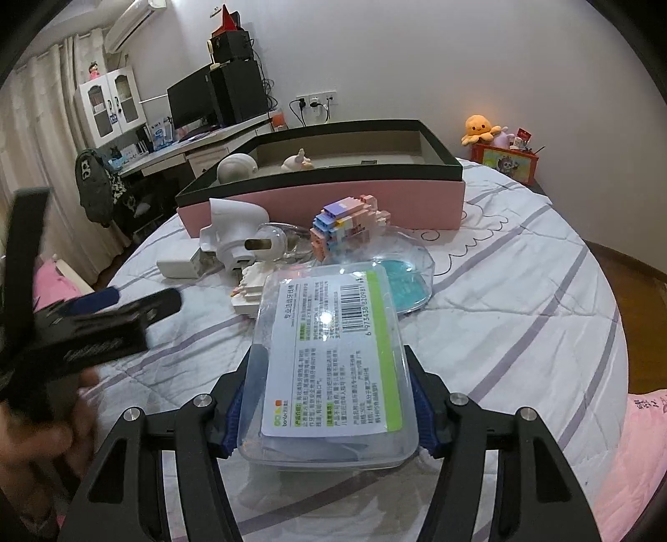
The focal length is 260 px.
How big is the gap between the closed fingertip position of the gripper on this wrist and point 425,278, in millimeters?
74

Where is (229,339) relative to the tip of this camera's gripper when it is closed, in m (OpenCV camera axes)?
(-0.066, -0.002, 0.028)

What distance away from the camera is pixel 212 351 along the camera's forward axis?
0.499 ft

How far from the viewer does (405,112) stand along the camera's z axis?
108.4 centimetres

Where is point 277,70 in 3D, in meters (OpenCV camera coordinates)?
(-0.298, -1.271, 1.093)

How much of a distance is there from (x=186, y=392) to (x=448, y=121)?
1470 millimetres

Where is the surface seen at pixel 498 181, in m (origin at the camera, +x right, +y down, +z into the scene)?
(0.222, -0.138, 0.263)

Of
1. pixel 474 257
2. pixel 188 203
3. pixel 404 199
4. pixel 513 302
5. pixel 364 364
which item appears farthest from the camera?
pixel 188 203

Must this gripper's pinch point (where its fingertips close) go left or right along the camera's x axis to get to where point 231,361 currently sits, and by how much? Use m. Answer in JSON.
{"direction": "left", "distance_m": 0.061}

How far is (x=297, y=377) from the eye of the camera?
85 mm

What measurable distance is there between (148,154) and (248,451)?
2.573 m

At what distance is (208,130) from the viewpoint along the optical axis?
49.52 inches

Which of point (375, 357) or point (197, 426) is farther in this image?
point (375, 357)

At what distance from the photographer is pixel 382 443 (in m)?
0.066

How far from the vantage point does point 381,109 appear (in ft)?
3.669

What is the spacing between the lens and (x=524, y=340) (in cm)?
11.9

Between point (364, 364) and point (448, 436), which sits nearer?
point (448, 436)

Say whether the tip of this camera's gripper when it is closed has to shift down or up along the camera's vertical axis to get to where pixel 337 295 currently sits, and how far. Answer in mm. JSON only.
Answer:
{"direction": "up", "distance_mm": 33}

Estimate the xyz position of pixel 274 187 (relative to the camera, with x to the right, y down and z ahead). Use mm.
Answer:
(-46, -86, 208)

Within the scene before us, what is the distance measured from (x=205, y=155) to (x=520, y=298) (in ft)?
4.483

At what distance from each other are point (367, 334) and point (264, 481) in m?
0.086

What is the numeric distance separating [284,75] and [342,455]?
168.0 centimetres

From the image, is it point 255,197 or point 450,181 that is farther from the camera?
point 255,197

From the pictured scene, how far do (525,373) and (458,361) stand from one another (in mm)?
43

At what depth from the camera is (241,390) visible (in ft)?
0.274

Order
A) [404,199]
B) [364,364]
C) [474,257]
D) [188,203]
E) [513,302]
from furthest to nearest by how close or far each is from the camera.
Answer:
[188,203], [404,199], [474,257], [513,302], [364,364]

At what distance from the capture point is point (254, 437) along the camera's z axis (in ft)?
0.232
